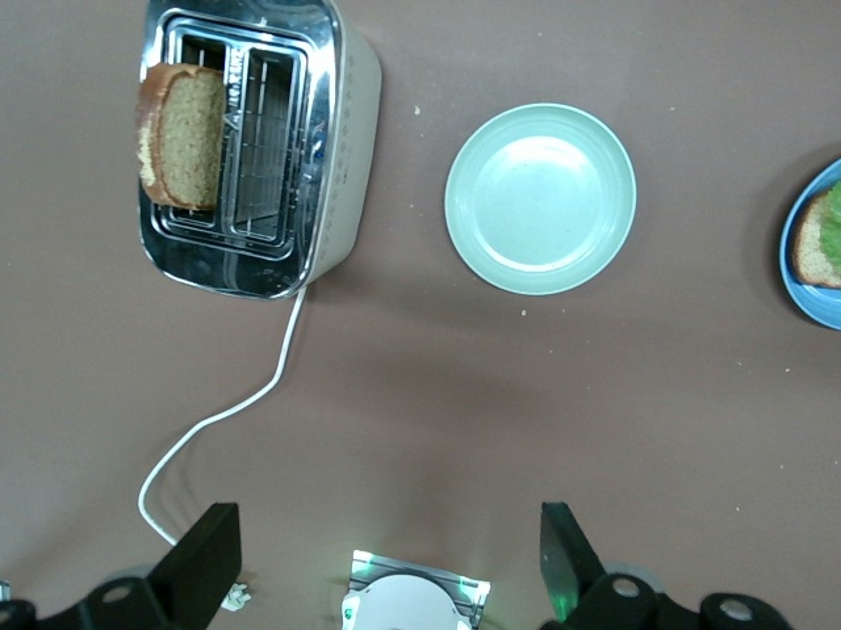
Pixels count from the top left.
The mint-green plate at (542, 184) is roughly 19.8 cm across.
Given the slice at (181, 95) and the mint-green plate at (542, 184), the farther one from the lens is the mint-green plate.
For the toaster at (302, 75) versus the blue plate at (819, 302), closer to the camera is the toaster.
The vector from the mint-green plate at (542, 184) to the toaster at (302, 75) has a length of 28.0 cm.
